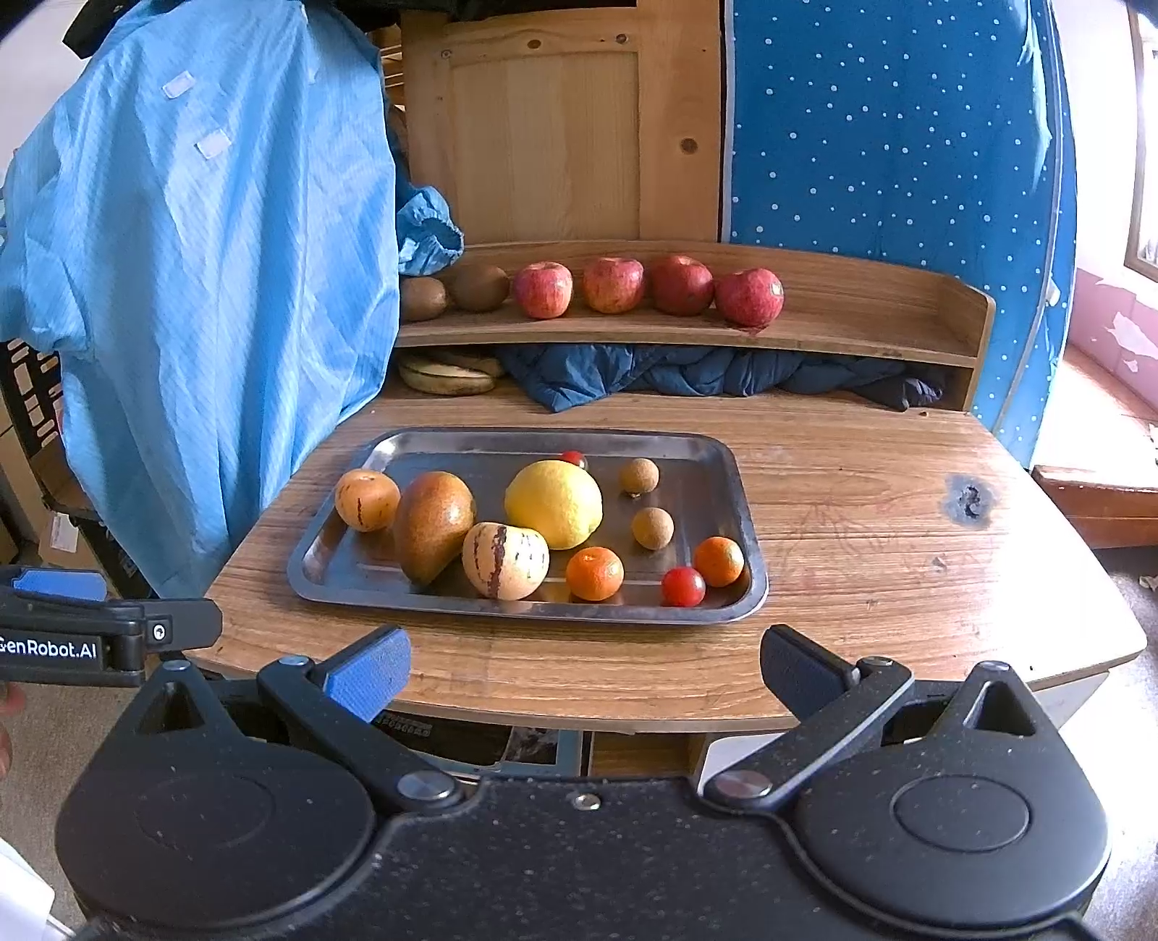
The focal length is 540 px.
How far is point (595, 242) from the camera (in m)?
0.545
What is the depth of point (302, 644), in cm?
28.0
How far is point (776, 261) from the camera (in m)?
0.538
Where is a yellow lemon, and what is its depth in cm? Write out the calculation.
Location: (553, 502)
Edges: (504, 512), (601, 498)
Apparent span = sqrt((601 - 504)**2 + (512 - 498)**2) = 98 px
True span ~ 6.1 cm
Distance from the camera = focal length * true span / apparent span = 540 * 6.1 / 98 = 33.6 cm
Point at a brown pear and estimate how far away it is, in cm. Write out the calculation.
Location: (433, 524)
Edges: (406, 576), (453, 475)
Apparent span = sqrt((453 - 406)**2 + (576 - 475)**2) = 111 px
True span ~ 6.9 cm
Distance from the camera = focal length * true span / apparent span = 540 * 6.9 / 111 = 33.6 cm
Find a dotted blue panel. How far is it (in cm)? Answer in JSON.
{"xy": [890, 122], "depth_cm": 41.4}
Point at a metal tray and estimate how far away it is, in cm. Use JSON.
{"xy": [737, 499], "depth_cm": 36.8}
